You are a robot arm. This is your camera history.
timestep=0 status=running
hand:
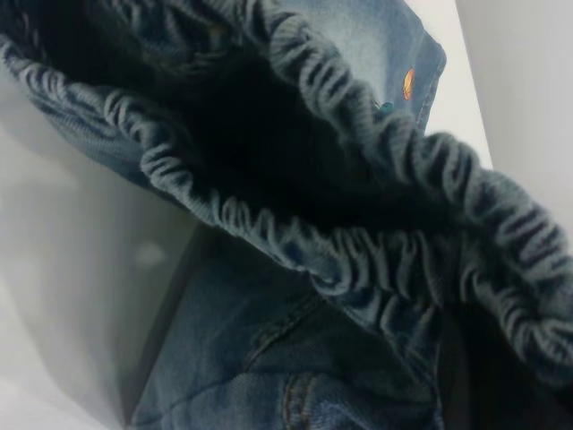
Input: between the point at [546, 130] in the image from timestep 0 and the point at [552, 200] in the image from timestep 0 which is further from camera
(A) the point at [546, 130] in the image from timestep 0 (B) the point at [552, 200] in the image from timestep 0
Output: B
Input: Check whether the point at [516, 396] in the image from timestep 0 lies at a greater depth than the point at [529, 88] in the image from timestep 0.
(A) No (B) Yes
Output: A
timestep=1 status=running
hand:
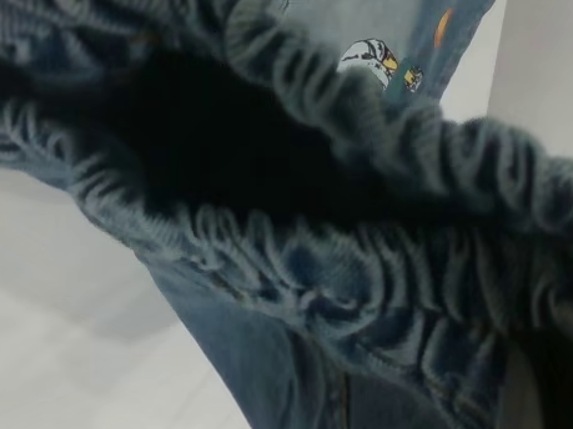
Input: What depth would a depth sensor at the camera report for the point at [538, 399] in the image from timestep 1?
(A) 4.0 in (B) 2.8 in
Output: A
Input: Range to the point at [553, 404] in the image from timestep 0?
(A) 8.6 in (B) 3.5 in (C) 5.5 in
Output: B
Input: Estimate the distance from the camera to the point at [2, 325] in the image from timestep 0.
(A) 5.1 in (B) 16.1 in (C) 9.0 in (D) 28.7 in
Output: C
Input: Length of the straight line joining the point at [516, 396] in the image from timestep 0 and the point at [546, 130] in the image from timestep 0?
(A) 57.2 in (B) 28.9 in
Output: B
